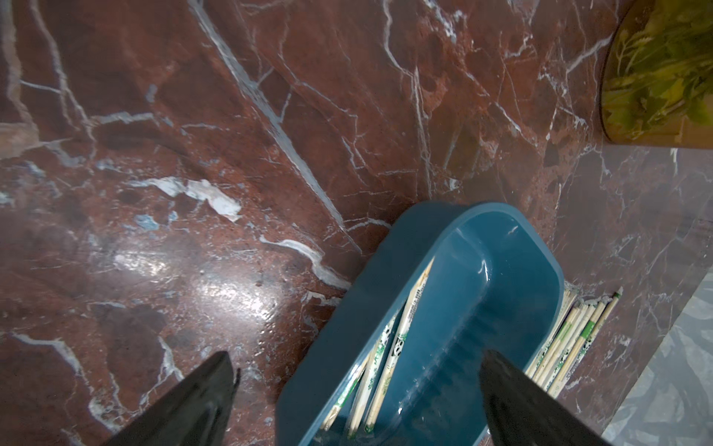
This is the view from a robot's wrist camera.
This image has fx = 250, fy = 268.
Distance of pixel (640, 27) from camera < 50cm? Answer: Yep.
Tell me how far into the scene pixel (375, 268) sits, measured from the camera. Use a full sentence. Answer: In this image, the depth of pixel (375, 268) is roughly 17.6cm.
Please compare pixel (255, 180) and pixel (487, 139) and say which is nearer to the camera. Use a full sentence. Answer: Measured from the camera, the closer of pixel (255, 180) and pixel (487, 139) is pixel (255, 180).
Can you tell how far pixel (522, 414) is from the camera? Use a full sentence. Answer: The camera's distance to pixel (522, 414) comes out to 7.0cm.
